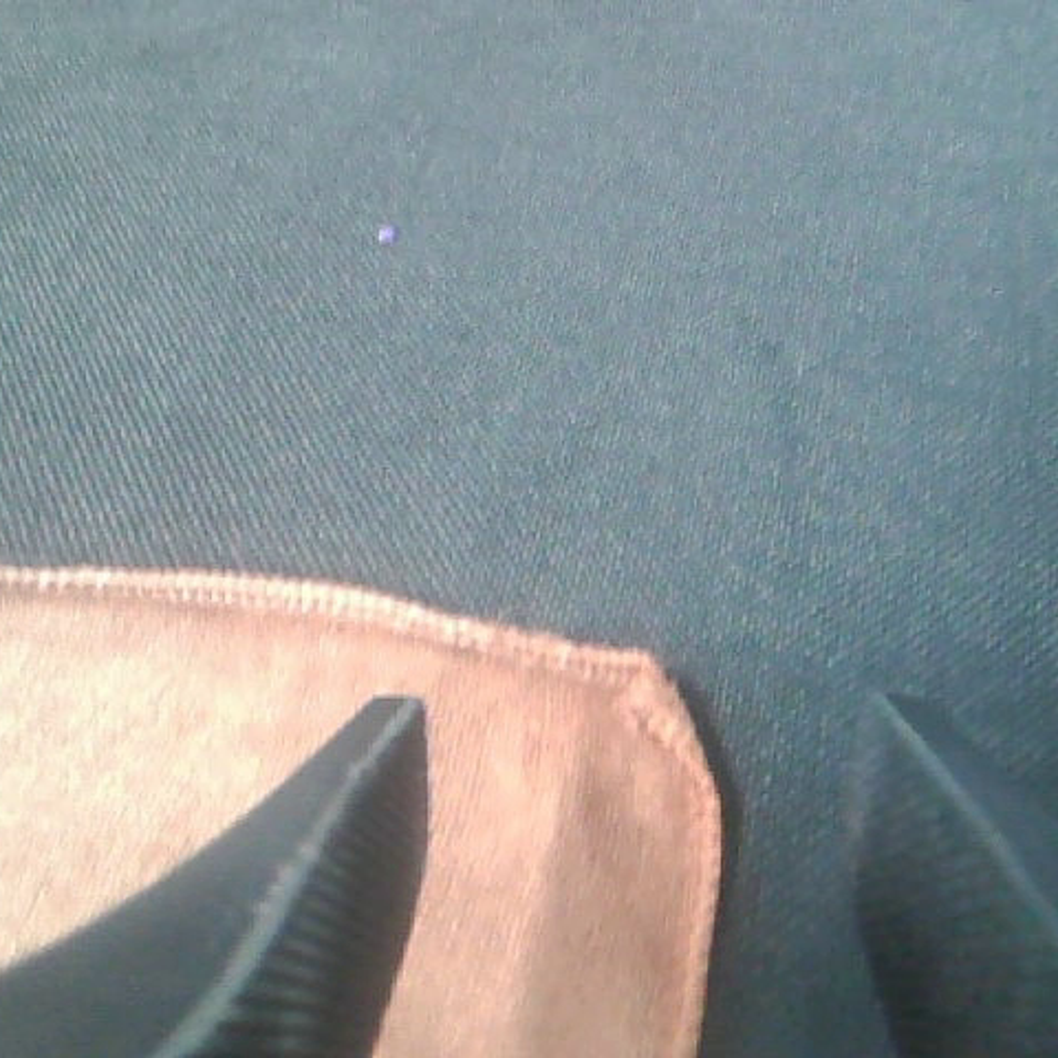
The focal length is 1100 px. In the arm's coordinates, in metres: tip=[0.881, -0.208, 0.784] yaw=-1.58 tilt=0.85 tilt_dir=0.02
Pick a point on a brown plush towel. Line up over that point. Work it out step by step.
Brown plush towel: at (120, 710)
Where the gripper would land: (640, 829)
Error right in the picture ≈ -0.074 m
Error up in the picture ≈ 0.017 m
Picture right, in the arm's axes = (cos(yaw), sin(yaw)) = (cos(-1.58), sin(-1.58)) = (-0.009, -1.000)
Picture up, in the arm's axes = (-sin(yaw), cos(yaw)) = (1.000, -0.009)
Move = error right × picture right + error up × picture up = -0.074 × (-0.009, -1.000) + 0.017 × (1.000, -0.009) = (0.018, 0.074) m
Target = tip + move = (0.881, -0.208) + (0.018, 0.074) = (0.899, -0.134) m
Length of the move = √(0.018² + 0.074²) = 0.076 m
Lined up already (within 0.02 m)? 0.076 ≥ 0.02, so no
